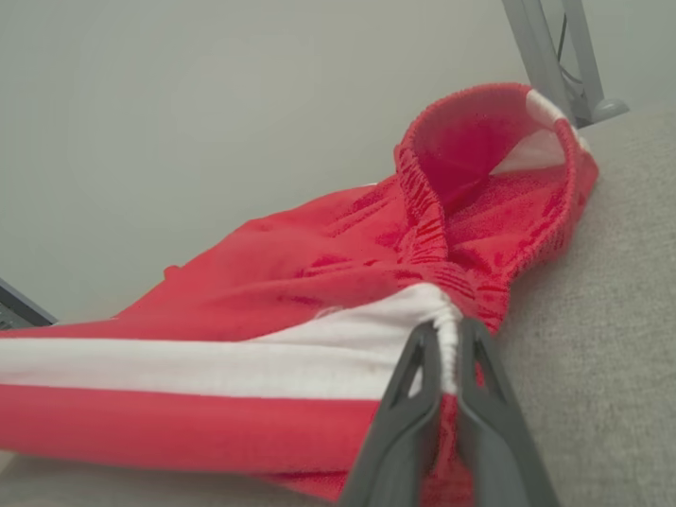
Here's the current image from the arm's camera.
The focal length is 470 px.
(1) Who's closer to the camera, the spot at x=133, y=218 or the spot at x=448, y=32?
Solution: The spot at x=448, y=32
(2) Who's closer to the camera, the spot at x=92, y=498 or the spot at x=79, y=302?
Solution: The spot at x=92, y=498
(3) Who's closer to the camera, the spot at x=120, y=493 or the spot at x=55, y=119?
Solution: The spot at x=120, y=493
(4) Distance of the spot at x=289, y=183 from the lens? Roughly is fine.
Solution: About 0.67 m
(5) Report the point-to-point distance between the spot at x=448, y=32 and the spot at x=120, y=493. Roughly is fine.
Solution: About 0.48 m
